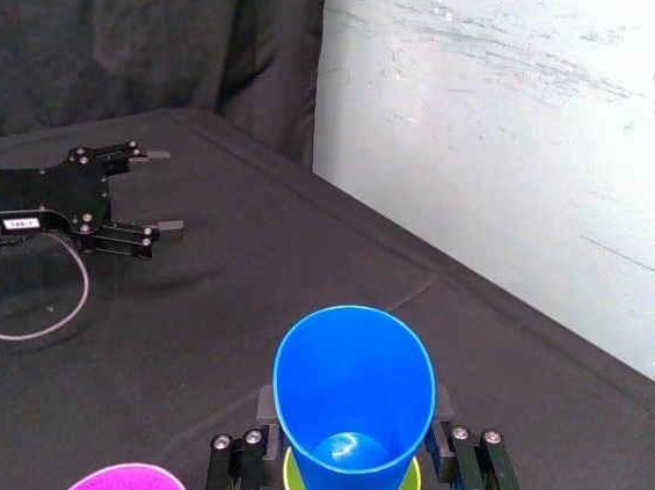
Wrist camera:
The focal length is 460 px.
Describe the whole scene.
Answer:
A gripper holds a blue cup above a dark cloth-covered surface, with a yellow-green object partly visible beneath it and the edge of a pink object nearby. Another black robot gripper reaches in from the left. Behind them are a dark curtain and a scuffed whitish wall or panel.
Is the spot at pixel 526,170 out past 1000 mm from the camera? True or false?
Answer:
False.
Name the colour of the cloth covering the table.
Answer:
The cloth covering the table is black.
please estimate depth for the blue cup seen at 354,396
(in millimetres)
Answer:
Looks like 196 mm.
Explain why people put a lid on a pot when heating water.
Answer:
A lid traps heat and steam, so the water heats up faster and uses less energy.
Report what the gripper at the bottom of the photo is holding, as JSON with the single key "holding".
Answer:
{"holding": "blue cup"}
